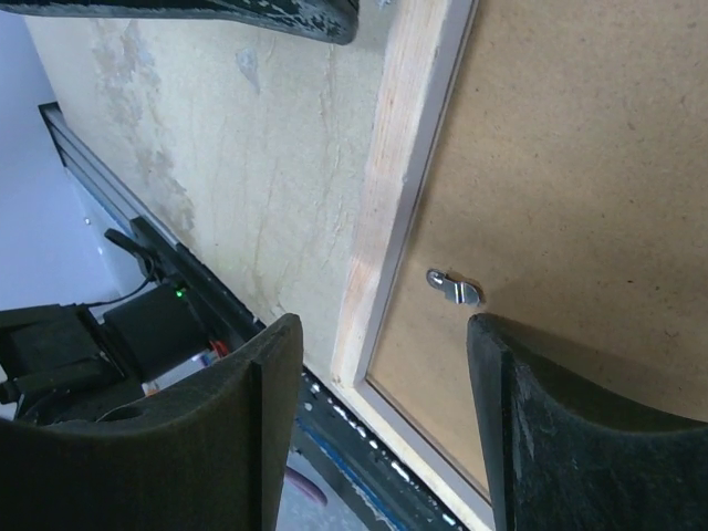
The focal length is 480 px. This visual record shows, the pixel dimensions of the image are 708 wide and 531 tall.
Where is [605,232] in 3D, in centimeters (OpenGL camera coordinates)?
(5.6, 0.7, -10.2)

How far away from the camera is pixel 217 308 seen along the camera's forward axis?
14.11 inches

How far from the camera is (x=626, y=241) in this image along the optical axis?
100 millimetres

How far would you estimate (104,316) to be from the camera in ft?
1.181

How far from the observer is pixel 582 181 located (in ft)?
0.333

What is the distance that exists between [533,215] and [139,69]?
25.8 cm

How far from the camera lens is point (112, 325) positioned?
1.147 ft

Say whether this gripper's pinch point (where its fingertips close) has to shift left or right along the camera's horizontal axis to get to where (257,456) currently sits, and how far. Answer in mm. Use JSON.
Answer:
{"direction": "left", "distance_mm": 29}

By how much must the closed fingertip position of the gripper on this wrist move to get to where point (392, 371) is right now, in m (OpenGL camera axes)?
(0.007, -0.028, -0.057)

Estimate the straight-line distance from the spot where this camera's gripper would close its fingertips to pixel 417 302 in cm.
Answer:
2.3

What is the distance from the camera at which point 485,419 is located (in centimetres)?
12.1

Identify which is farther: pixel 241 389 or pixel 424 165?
pixel 424 165

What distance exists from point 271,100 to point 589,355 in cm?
15.1

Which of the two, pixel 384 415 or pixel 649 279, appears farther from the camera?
pixel 384 415

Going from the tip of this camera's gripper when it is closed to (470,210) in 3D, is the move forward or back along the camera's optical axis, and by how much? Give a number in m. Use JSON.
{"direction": "back", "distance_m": 0.019}

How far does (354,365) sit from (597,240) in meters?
0.127

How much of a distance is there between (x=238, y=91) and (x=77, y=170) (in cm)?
40.5

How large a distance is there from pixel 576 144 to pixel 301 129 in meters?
0.118

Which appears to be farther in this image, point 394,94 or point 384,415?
point 384,415

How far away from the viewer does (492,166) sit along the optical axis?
118 millimetres

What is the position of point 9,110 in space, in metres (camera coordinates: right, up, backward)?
(-0.335, 0.151, -0.494)

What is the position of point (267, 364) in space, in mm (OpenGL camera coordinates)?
(-18, -21, -104)

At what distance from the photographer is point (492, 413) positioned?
11.1cm

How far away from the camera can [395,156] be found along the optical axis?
0.129 meters

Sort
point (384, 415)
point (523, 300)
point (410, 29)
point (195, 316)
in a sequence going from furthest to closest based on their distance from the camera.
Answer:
1. point (195, 316)
2. point (384, 415)
3. point (523, 300)
4. point (410, 29)

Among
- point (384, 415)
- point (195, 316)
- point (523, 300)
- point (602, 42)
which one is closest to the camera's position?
point (602, 42)

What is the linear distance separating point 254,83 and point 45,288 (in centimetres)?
55.7
